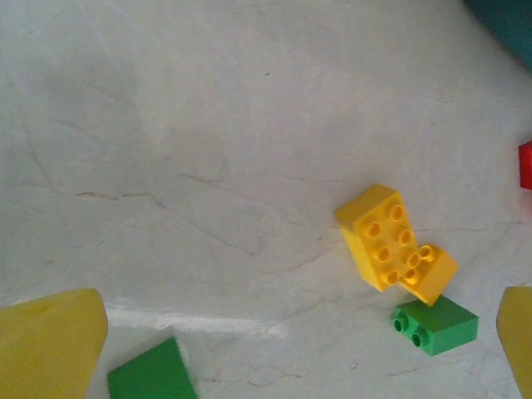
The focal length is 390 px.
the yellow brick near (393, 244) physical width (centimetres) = 3
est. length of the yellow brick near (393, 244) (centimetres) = 5
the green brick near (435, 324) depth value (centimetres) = 23
